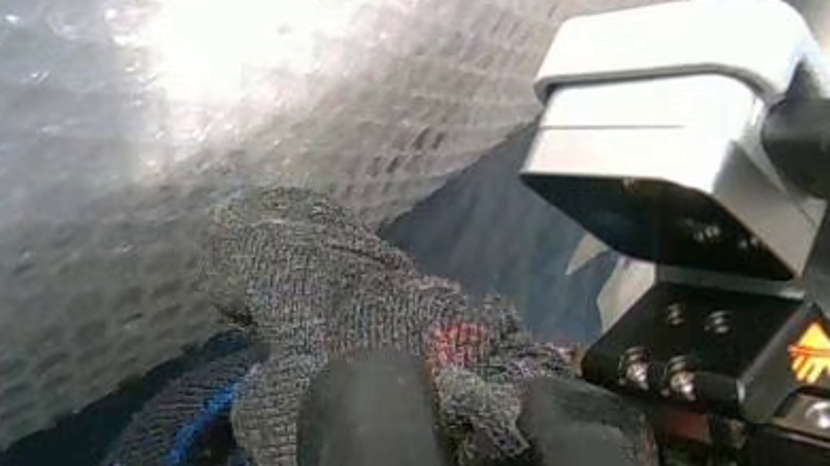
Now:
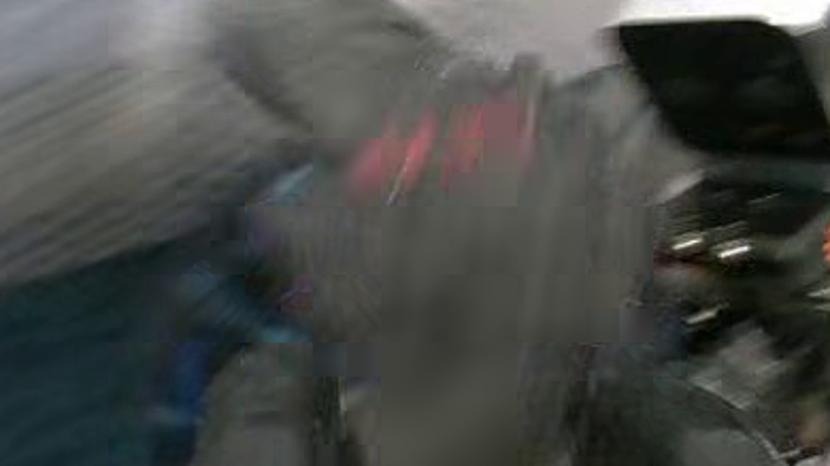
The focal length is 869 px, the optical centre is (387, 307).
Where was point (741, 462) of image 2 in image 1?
on the gripper
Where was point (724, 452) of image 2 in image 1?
on the gripper
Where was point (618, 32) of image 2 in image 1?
moved
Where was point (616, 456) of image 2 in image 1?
on the gripper
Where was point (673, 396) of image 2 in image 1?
on the gripper
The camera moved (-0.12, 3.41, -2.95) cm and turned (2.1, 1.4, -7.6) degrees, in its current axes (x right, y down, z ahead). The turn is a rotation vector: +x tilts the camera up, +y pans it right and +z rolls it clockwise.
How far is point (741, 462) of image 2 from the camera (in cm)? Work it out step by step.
Same point in image 1: it moves with the camera, so can't triangulate
Depth ≈ 7.0 cm
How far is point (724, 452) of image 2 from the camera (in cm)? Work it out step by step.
Same point in image 1: it moves with the camera, so can't triangulate
Depth ≈ 7.1 cm
